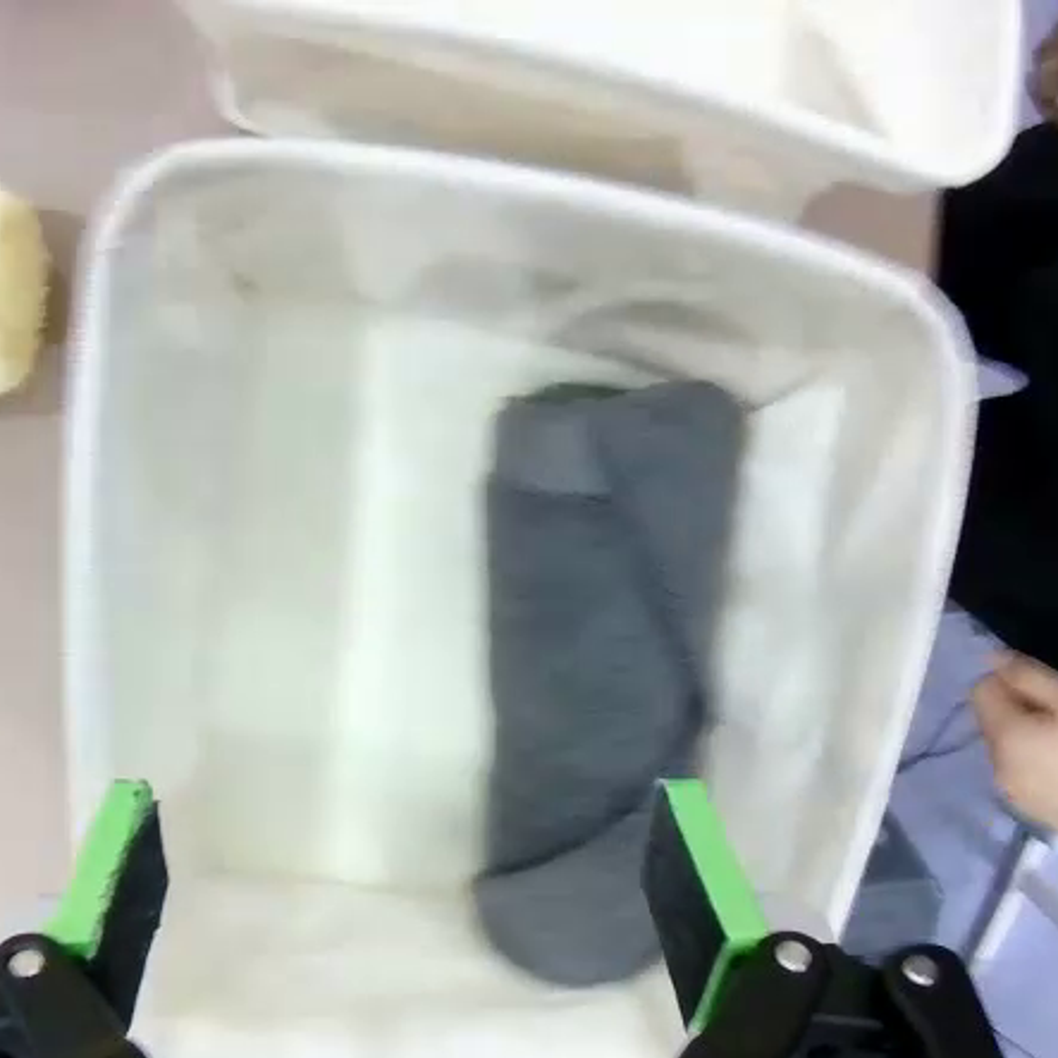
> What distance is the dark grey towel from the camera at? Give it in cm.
24.6
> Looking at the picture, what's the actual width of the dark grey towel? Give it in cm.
7.0
